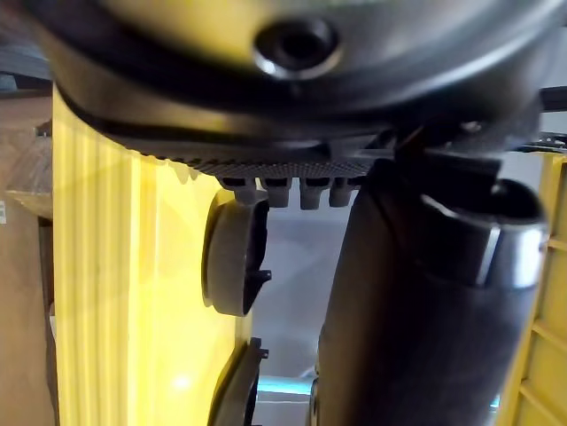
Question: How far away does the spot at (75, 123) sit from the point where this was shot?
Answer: 129 mm

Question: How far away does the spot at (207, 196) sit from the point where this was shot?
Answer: 259 mm

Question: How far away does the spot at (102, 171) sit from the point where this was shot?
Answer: 136 mm

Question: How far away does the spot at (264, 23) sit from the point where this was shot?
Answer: 37 mm

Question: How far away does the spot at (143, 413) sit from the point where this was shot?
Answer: 180 mm

